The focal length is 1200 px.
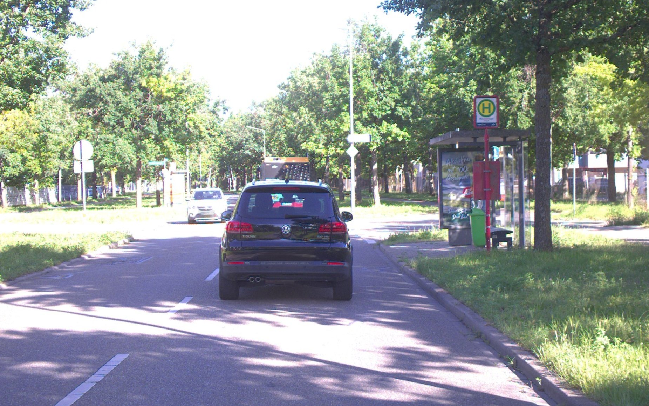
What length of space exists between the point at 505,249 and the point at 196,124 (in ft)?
156

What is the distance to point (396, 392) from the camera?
906 centimetres

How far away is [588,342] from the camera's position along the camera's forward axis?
10.2 m

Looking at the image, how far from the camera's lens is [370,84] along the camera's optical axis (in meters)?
59.0

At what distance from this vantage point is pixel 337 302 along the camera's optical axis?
16.5 metres

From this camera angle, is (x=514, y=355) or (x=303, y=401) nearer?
(x=303, y=401)

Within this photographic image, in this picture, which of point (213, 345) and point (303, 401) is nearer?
point (303, 401)

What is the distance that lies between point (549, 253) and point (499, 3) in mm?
4761

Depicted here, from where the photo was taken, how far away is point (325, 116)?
73453mm

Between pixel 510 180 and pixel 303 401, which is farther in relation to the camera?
pixel 510 180

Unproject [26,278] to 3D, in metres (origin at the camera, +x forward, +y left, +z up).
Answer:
(21.77, 5.41, -1.36)

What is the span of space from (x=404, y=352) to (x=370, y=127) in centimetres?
4886

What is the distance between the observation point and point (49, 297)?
1796 centimetres

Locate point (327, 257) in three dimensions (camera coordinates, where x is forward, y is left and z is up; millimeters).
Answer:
(15486, -39, -703)

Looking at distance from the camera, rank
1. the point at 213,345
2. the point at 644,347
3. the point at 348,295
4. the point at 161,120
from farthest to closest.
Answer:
1. the point at 161,120
2. the point at 348,295
3. the point at 213,345
4. the point at 644,347

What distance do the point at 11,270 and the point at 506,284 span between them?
392 inches

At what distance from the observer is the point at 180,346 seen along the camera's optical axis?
11.7m

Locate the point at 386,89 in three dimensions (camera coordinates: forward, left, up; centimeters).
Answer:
(5894, -306, 553)

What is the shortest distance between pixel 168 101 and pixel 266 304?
50684mm

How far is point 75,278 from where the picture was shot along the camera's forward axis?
21.7m

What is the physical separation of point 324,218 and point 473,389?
21.0ft

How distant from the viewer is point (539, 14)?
2273cm

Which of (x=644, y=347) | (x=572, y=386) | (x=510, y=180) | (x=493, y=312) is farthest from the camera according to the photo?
(x=510, y=180)
